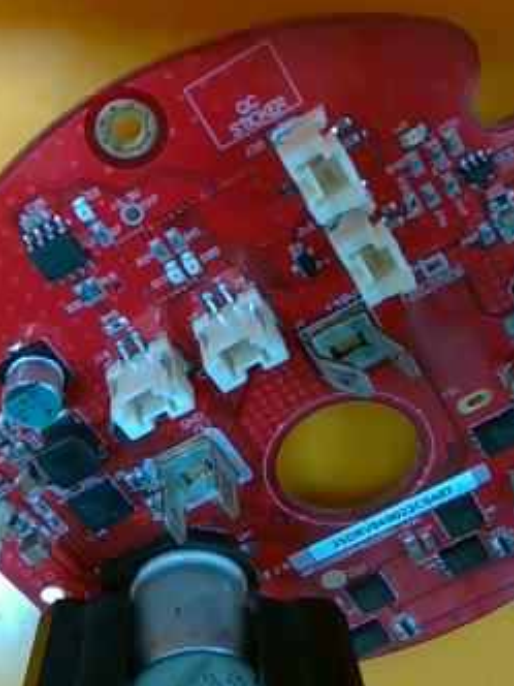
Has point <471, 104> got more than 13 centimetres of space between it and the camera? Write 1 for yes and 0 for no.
0
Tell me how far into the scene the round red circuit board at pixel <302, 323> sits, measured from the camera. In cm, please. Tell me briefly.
Its depth is about 9.2 centimetres.
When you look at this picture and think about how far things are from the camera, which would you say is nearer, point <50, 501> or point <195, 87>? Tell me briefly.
Point <195, 87> is closer.
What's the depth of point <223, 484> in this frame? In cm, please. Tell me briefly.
Somewhere near 10.1 centimetres.
